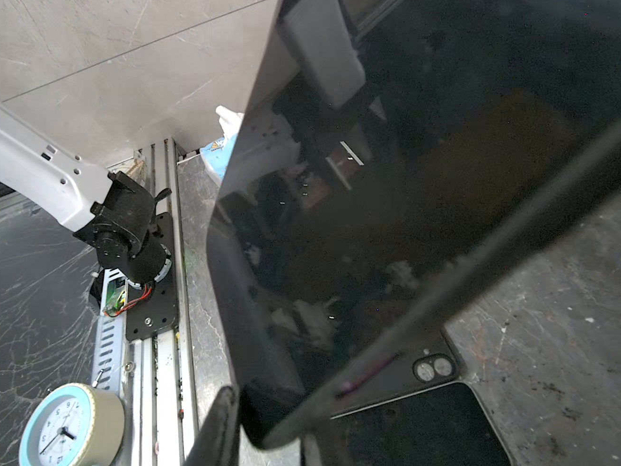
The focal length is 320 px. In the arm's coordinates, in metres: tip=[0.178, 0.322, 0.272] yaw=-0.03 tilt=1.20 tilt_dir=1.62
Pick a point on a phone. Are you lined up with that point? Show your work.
Phone: pixel (419, 447)
Where the gripper would land if lowered vertically: (273, 401)
Error right in the image: about 0.082 m
Error up in the image: about 0.022 m (measured in the arm's xy plane; from this camera angle, the point appears below the landing spot)
Image right, in the arm's axes = (cos(yaw), sin(yaw)) = (cos(-0.03), sin(-0.03)) = (1.000, -0.030)
Image up, in the arm's axes = (-sin(yaw), cos(yaw)) = (0.030, 1.000)
Move = error right * image right + error up * image up = 0.082 * (1.000, -0.030) + 0.022 * (0.030, 1.000) = (0.083, 0.020) m
Goal = tip + move = (0.178, 0.322) + (0.083, 0.020) = (0.261, 0.342) m
Length of the move = sqrt(0.083^2 + 0.020^2) = 0.085 m
Lined up (within 0.02 m)? 0.085 >= 0.02, so no
